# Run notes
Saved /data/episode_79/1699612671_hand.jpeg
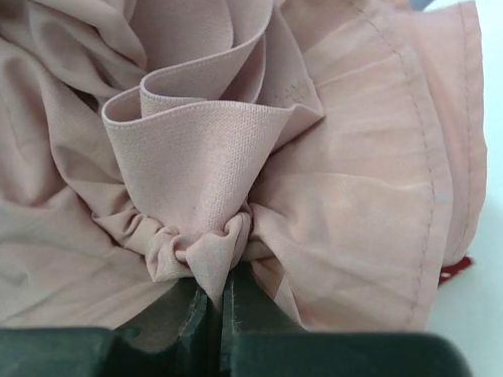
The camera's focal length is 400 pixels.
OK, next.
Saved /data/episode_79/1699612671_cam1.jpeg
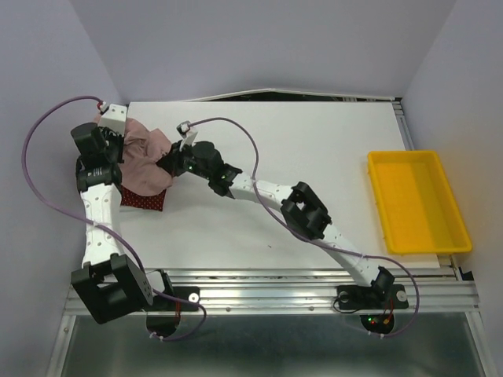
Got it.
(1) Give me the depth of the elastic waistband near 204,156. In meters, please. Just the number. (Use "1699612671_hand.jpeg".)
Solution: 0.111
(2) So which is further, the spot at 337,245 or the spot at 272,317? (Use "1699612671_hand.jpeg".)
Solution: spot at 337,245
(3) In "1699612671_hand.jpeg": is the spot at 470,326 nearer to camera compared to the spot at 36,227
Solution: No
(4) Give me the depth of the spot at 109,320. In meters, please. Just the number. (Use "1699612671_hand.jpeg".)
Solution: 0.133
